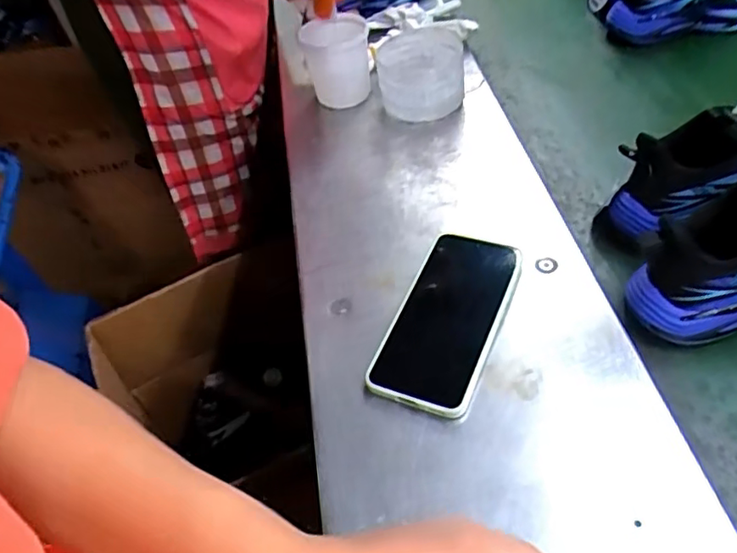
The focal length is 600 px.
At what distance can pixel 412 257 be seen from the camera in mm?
521

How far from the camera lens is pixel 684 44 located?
75.5cm

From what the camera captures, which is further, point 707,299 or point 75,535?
point 707,299

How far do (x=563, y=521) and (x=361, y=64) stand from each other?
50.5 centimetres

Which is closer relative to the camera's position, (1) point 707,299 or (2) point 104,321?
(1) point 707,299

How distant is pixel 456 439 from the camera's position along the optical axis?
0.413 m

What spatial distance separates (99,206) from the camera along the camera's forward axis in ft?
4.023

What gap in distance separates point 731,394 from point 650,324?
70mm

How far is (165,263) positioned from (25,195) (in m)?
0.306

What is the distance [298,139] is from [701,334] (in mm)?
444

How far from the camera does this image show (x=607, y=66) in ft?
2.421

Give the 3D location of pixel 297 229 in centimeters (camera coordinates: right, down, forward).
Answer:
(-6.8, -4.5, 57.7)

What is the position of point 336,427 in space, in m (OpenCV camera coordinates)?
(-0.023, 0.107, 0.426)

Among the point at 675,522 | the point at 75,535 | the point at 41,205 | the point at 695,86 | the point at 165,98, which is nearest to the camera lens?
the point at 75,535

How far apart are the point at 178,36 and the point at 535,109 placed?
1.411ft

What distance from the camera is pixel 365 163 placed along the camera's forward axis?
61.6 centimetres

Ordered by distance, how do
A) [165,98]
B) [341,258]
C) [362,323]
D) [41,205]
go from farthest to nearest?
[41,205] > [165,98] > [341,258] > [362,323]

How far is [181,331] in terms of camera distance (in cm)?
93.8

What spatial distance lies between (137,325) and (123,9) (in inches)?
16.23

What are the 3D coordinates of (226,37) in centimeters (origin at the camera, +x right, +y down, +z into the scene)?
(-18.6, -31.3, 79.1)

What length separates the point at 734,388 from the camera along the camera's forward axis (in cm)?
42.7

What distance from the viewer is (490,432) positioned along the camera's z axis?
41.0cm
